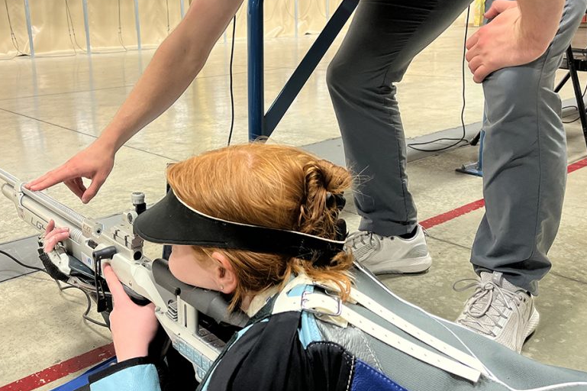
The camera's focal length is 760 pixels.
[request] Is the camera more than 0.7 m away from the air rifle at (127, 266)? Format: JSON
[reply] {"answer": true}
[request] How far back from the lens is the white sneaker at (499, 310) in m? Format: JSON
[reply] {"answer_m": 1.75}
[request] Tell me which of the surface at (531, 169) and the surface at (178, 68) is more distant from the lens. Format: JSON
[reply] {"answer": "surface at (178, 68)"}
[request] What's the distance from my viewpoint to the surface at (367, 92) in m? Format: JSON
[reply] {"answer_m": 2.16}
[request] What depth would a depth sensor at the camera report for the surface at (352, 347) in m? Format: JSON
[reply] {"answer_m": 1.20}
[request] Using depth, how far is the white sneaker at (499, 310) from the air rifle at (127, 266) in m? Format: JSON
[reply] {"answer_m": 0.86}
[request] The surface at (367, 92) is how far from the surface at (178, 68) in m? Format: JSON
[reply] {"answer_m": 0.55}
